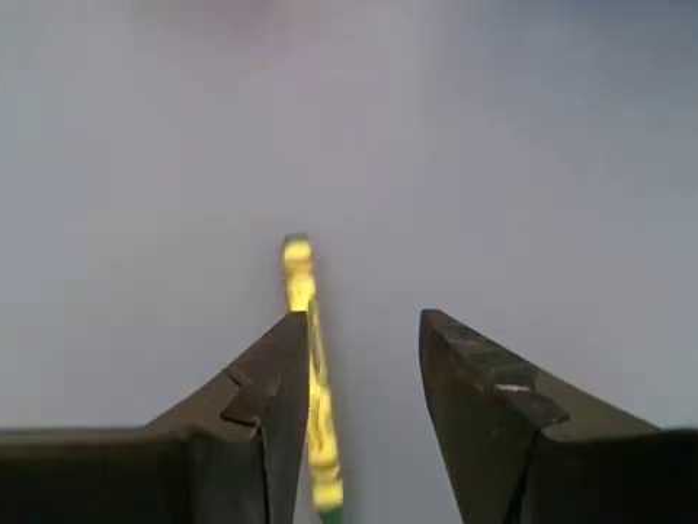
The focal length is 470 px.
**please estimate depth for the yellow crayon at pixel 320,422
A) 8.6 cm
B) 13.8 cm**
B)

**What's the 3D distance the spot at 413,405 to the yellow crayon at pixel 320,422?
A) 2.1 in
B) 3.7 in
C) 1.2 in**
C)

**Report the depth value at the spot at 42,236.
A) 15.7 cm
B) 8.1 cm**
A)

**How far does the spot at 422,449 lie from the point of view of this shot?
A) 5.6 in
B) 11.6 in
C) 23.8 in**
A)

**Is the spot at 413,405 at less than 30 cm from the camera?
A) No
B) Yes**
B)

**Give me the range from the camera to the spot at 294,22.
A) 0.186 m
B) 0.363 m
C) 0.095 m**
A)

